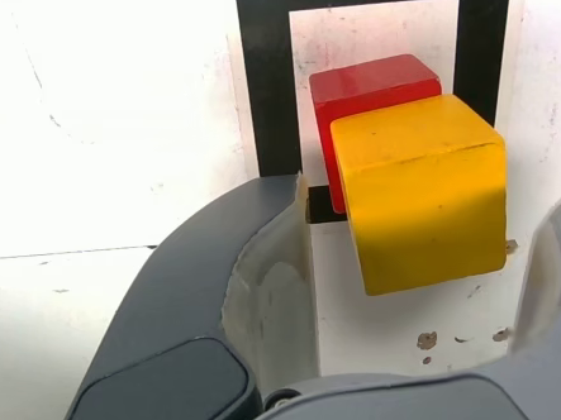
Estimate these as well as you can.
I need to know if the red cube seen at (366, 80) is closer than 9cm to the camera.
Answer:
nope
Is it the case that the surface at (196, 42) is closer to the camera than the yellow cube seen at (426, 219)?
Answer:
nope
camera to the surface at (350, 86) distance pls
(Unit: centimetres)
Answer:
Roughly 16.2cm from the viewpoint.
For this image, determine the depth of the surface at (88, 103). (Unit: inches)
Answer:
Around 7.7in.
